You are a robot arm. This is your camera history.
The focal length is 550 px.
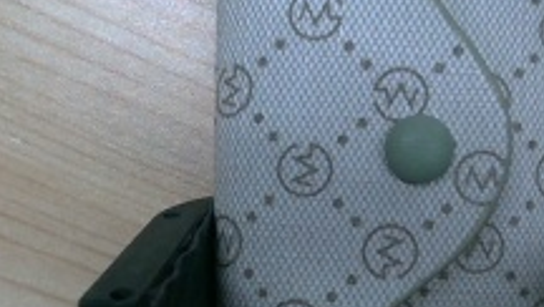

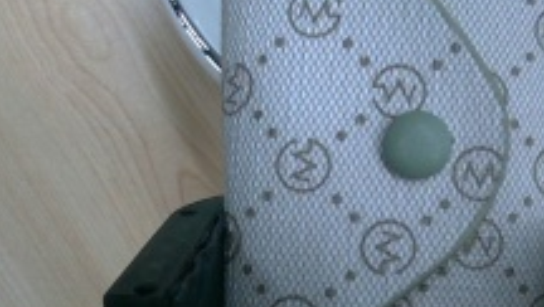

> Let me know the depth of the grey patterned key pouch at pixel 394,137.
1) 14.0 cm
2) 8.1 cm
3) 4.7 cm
2) 8.1 cm
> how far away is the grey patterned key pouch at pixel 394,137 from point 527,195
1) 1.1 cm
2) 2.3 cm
2) 2.3 cm
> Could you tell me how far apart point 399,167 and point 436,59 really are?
1.7 cm
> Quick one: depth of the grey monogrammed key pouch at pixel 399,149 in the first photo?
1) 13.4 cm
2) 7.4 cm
2) 7.4 cm
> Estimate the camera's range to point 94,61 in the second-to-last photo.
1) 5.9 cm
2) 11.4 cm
2) 11.4 cm
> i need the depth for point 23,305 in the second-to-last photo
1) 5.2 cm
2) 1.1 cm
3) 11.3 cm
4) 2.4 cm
3) 11.3 cm
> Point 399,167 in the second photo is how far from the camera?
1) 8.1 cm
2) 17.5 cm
1) 8.1 cm
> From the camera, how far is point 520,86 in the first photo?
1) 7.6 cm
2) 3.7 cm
1) 7.6 cm
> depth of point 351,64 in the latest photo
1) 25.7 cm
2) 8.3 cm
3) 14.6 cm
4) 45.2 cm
2) 8.3 cm
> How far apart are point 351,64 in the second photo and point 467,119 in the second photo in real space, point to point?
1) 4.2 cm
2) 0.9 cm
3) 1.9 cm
3) 1.9 cm
